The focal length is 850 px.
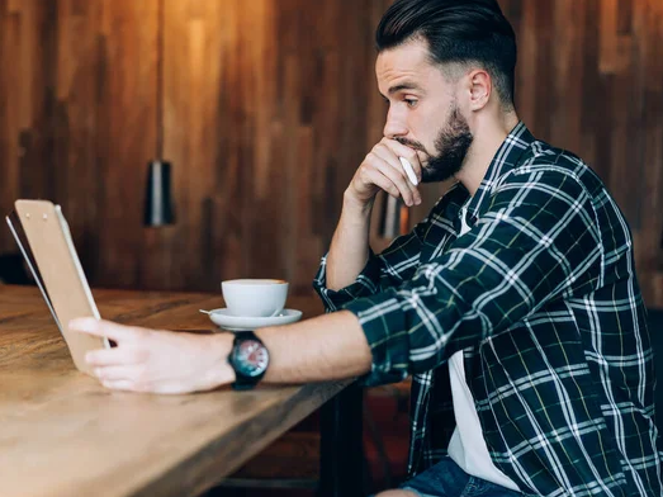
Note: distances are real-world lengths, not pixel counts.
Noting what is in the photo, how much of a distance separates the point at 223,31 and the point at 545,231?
12.4 feet

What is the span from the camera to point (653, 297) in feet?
13.9

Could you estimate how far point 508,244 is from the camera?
1127 mm

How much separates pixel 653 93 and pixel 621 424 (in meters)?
3.31

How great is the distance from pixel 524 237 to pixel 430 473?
0.50 m

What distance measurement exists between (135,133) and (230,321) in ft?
11.7

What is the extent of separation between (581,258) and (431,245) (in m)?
0.45

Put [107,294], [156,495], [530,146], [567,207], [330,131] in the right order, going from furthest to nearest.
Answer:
1. [330,131]
2. [107,294]
3. [530,146]
4. [567,207]
5. [156,495]

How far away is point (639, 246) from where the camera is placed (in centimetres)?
423

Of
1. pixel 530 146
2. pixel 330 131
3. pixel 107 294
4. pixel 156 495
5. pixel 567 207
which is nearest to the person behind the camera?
pixel 156 495

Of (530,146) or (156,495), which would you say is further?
(530,146)

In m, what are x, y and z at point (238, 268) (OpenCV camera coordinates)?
(-0.51, 0.11, 4.70)

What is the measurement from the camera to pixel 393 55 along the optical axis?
1528 millimetres

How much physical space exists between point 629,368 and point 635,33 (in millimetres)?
3335

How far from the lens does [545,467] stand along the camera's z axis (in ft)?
4.05

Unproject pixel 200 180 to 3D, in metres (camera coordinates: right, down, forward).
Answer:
(-0.72, -0.37, 4.69)

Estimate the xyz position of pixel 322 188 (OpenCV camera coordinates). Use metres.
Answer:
(-0.05, -0.32, 4.55)

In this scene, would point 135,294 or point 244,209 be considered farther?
point 244,209

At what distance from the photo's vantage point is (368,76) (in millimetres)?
4482

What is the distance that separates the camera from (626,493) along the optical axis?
1232 mm

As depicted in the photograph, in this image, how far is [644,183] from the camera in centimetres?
422

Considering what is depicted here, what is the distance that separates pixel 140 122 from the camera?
187 inches

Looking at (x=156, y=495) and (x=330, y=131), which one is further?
(x=330, y=131)
